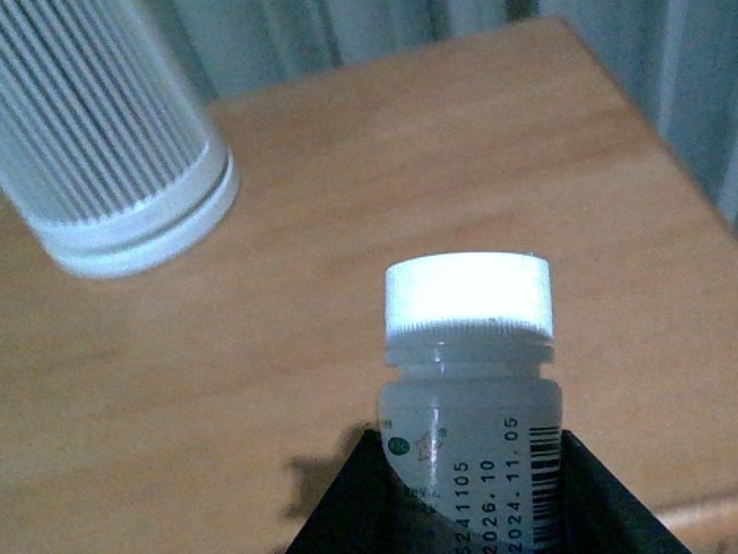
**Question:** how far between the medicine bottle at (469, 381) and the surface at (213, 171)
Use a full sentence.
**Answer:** The segment joining the medicine bottle at (469, 381) and the surface at (213, 171) has a length of 32.9 cm.

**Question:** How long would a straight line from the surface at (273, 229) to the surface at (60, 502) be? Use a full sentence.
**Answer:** Measured point to point, the surface at (273, 229) and the surface at (60, 502) are 17.9 cm apart.

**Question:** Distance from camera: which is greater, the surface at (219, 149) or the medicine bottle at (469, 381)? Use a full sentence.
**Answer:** Of the surface at (219, 149) and the medicine bottle at (469, 381), the one farther from the camera is the surface at (219, 149).

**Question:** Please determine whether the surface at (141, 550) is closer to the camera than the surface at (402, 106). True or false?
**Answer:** true

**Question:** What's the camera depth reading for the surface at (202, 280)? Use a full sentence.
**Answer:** The surface at (202, 280) has a depth from the camera of 36.1 cm.

